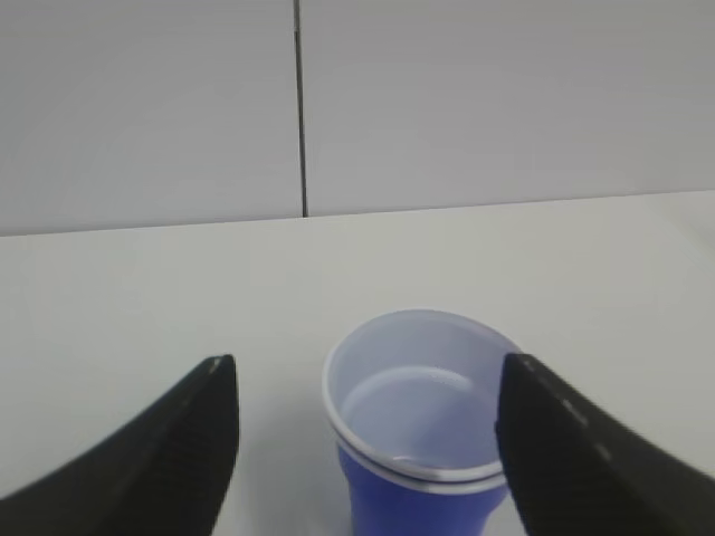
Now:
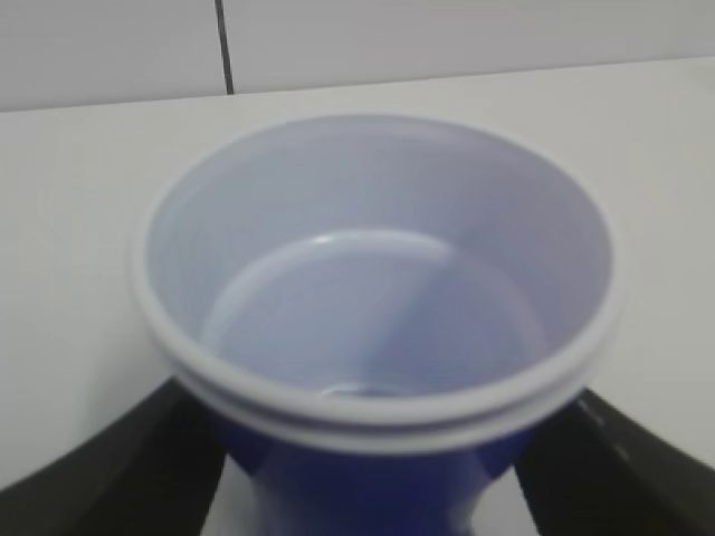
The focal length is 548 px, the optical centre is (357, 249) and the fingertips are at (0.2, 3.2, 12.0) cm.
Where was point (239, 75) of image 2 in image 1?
[313, 202]
